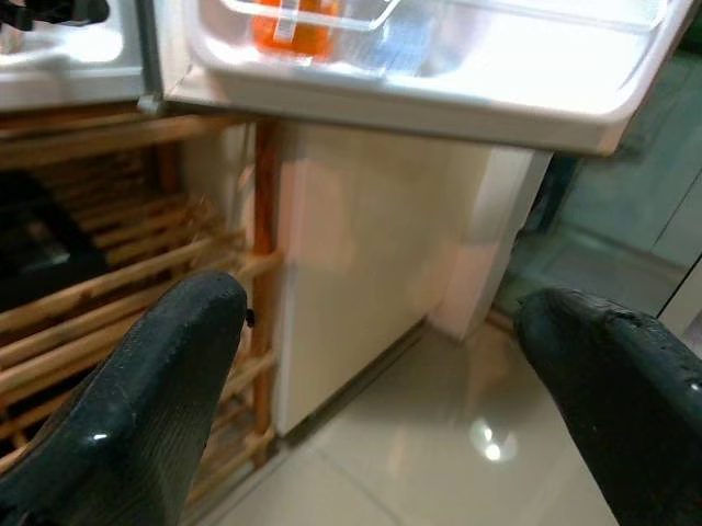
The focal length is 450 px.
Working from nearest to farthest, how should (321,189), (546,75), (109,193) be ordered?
(546,75)
(321,189)
(109,193)

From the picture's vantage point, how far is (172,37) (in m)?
0.339

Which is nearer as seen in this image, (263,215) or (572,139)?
(572,139)

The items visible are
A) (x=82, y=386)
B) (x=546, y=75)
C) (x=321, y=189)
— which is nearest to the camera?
(x=82, y=386)

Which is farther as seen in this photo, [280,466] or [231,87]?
[280,466]

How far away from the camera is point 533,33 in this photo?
331mm

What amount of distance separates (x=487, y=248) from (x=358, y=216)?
461 mm

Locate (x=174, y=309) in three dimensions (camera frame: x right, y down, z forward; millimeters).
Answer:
(-30, 8, 76)

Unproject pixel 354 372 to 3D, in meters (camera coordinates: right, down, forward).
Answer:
(0.011, 0.226, 0.906)

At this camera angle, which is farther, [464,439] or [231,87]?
[464,439]

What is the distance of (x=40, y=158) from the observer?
31.7 centimetres

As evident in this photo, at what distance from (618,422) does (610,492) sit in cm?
1.5

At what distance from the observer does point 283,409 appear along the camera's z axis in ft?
2.529

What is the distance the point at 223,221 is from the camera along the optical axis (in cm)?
62.6

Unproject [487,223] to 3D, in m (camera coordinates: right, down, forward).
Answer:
(0.304, -0.084, 0.976)

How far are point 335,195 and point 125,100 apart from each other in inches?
10.43

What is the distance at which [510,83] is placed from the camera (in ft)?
1.045

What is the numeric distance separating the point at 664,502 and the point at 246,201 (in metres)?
0.544

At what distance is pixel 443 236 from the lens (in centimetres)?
92.2

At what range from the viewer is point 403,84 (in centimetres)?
30.8

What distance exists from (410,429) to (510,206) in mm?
508

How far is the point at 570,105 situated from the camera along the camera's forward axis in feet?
1.032

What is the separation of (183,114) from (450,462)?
2.588 feet
